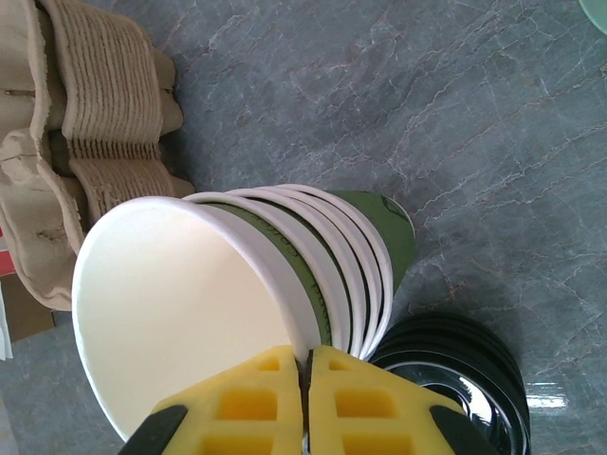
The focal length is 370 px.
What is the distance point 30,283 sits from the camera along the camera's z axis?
10.95 inches

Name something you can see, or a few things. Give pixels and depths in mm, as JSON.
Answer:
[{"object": "top cup", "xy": [171, 303], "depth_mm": 143}]

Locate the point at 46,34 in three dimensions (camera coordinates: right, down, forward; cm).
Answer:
(-15.7, -11.4, 22.1)

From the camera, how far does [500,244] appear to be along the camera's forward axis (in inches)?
8.89

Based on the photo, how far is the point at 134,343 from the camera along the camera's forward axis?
5.29 inches

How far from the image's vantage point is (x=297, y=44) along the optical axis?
270 millimetres

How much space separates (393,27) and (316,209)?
0.553 feet

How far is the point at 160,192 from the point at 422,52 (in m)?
0.21

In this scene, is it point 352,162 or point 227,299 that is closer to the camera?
point 227,299

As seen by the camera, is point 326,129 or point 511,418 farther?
point 326,129

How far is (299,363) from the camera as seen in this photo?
8.3 cm

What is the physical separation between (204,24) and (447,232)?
0.838ft

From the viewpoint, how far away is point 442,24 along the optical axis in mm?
223

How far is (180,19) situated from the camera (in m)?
0.32

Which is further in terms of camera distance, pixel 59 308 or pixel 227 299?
pixel 59 308

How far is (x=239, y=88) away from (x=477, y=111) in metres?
0.18

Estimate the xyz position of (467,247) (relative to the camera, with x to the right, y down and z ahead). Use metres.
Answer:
(0.102, 0.015, 0.235)

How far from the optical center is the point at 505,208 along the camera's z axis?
0.22m
